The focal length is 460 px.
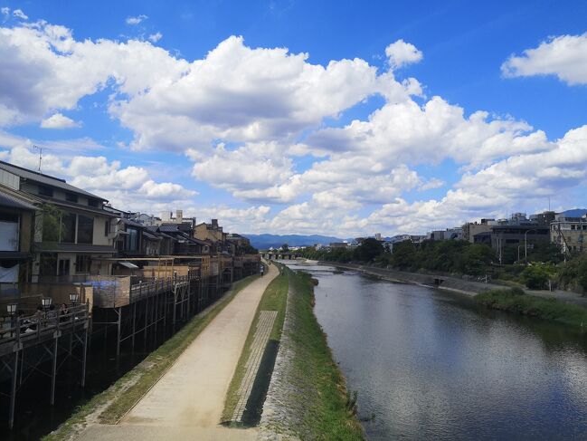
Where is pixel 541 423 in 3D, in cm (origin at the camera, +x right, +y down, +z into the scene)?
(957, 783, 1771)

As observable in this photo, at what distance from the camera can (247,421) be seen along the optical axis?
41.7ft

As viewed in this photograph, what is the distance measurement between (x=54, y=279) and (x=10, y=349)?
9.54 m

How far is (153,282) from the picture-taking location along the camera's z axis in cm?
2791

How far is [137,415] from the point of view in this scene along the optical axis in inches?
507

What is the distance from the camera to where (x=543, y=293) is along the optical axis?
5406 cm

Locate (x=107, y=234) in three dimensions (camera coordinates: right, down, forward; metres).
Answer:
(-14.18, 1.04, 34.86)

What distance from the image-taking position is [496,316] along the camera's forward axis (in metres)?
46.1

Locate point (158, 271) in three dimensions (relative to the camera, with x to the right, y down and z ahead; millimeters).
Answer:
(-9651, 3633, 32802)

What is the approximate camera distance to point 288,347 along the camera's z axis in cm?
2364

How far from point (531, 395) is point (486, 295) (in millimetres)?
37313

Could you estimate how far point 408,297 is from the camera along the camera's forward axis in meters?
61.6

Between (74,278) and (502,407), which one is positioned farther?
(74,278)

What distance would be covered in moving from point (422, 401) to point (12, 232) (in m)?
20.2

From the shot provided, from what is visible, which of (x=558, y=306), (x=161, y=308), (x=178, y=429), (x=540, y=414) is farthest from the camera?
(x=558, y=306)

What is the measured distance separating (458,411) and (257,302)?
23.6 meters

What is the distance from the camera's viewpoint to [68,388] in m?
17.5

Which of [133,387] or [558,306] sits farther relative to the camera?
[558,306]

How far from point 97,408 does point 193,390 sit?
2.94 meters

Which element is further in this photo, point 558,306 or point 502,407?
point 558,306

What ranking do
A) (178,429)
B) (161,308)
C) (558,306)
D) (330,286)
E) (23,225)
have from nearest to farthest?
(178,429) < (23,225) < (161,308) < (558,306) < (330,286)

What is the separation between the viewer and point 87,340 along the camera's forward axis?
20.0 m

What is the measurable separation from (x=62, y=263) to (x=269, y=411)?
67.5 ft
